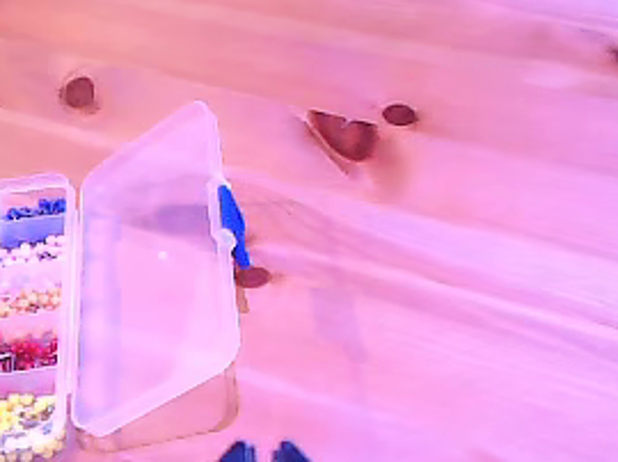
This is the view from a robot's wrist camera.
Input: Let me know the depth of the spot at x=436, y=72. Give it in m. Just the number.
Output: 0.470
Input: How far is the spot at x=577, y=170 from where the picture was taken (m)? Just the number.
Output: 0.419
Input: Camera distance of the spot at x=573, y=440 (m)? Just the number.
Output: 0.333
